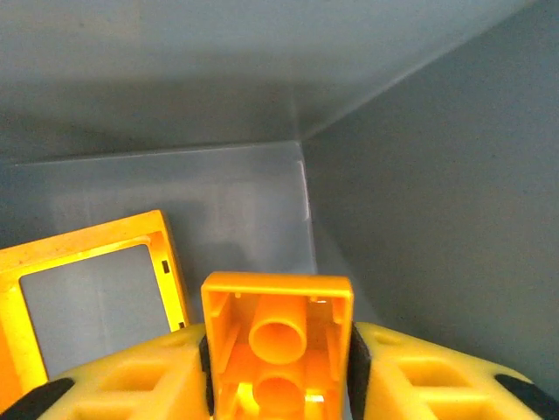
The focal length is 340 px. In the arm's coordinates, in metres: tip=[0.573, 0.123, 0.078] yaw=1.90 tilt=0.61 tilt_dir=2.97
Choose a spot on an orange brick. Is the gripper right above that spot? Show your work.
Orange brick: at (278, 297)
Spot straight below the gripper: (280, 340)
Gap right in the picture ≈ -0.006 m
Gap up in the picture ≈ 0.014 m
Picture right, in the arm's axes = (cos(yaw), sin(yaw)) = (cos(1.90), sin(1.90)) = (-0.323, 0.946)
Picture up, in the arm's axes = (-sin(yaw), cos(yaw)) = (-0.946, -0.323)
Move = gap right * picture right + gap up * picture up = -0.006 * (-0.323, 0.946) + 0.014 * (-0.946, -0.323) = (-0.011, -0.010) m
Target = tip + move = (0.573, 0.123) + (-0.011, -0.010) = (0.562, 0.113) m
Distance to move = sqrt((-0.011)^2 + (-0.010)^2) = 0.015 m
Lined up (within 0.02 m)? 0.015 < 0.02, so yes
